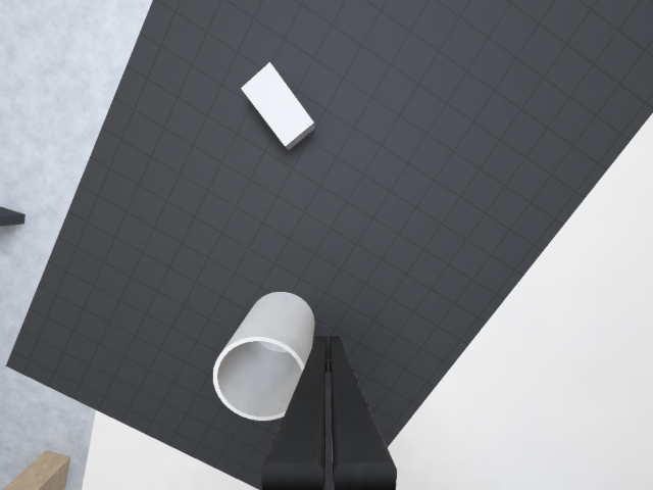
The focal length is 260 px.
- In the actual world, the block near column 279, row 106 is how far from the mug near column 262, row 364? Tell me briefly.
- About 22.6 centimeters apart.
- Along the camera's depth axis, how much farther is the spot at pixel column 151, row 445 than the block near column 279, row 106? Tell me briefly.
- It's 8.9 centimeters farther away.
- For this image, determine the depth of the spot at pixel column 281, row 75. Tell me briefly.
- Somewhere near 22.0 centimeters.
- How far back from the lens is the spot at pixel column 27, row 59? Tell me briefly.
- Looks like 100.2 centimeters.
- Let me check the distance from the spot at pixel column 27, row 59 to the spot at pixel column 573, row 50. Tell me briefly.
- 166.7 centimeters
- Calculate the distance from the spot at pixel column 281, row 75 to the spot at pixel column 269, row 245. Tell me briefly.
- They're about 14.8 centimeters apart.
